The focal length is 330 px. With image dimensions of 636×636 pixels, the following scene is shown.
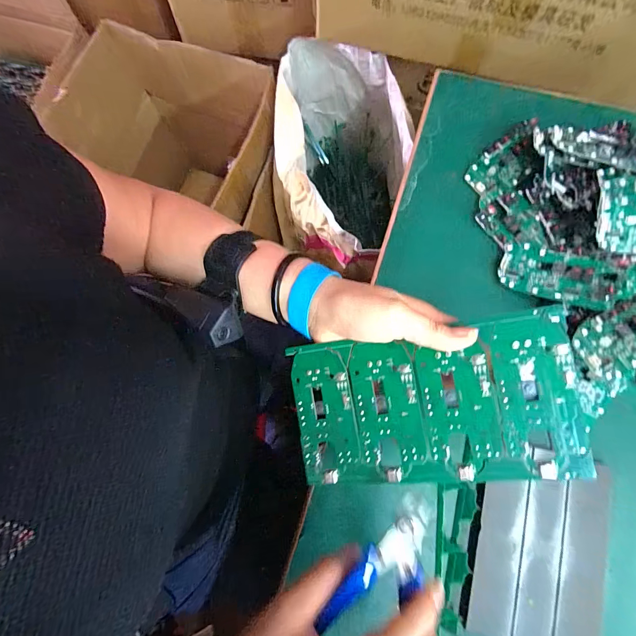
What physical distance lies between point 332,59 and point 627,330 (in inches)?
24.45

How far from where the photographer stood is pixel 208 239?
283 mm

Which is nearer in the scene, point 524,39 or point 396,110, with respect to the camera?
point 524,39

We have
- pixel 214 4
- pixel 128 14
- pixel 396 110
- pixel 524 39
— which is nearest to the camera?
pixel 524 39

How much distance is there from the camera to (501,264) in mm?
314

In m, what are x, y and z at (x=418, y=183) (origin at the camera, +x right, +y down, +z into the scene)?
(0.105, -0.141, 0.347)

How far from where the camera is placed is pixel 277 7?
2.006 ft

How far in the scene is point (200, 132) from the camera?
2.755 ft

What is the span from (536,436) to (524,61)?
0.526m

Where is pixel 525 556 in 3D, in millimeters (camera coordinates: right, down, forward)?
(168, 193, 269)

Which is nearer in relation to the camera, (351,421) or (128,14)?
(351,421)

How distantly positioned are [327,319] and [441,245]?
0.538 feet

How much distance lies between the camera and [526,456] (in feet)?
0.706

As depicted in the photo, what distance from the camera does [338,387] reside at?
255 mm

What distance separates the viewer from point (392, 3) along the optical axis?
1.479 ft

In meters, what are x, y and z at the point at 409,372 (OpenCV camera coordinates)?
(0.066, 0.039, 0.239)

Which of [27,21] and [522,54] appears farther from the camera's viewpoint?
[27,21]

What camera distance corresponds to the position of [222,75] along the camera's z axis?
0.648 meters

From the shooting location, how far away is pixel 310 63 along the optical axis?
0.619 metres

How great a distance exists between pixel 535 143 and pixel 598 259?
0.127 metres

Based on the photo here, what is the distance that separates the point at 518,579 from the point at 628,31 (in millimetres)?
611

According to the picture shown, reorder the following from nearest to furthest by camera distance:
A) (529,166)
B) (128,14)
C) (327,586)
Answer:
1. (327,586)
2. (529,166)
3. (128,14)

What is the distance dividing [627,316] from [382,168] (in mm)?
573
